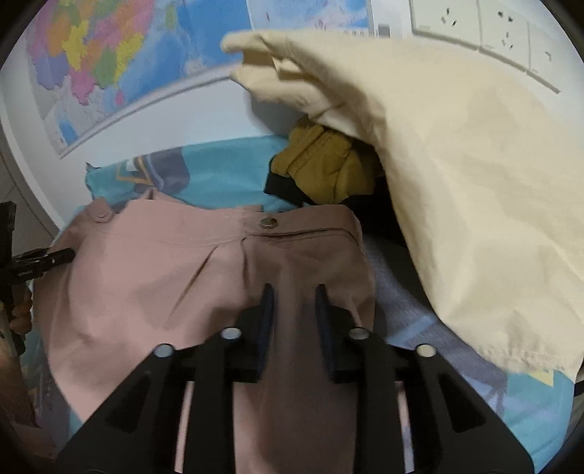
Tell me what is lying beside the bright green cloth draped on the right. The cloth on the right is cream, not green.
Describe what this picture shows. A gripper's dark fingers reach toward a dusty pink piece of clothing lying on blue patterned fabric in a light-walled container, with a large cream cloth draped on the right.
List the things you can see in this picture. There is a dusty pink piece of clothing, a large cream cloth, an olive and black fabric item, blue patterned fabric, and dark gripper parts.
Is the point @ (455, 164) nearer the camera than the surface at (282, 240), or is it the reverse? The point @ (455, 164), it seems.
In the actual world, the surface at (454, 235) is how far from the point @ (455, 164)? My estimate is 1.7 in.
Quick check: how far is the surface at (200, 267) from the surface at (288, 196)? That's roughly 4.4 in.
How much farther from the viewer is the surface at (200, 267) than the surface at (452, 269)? 2.3 in.
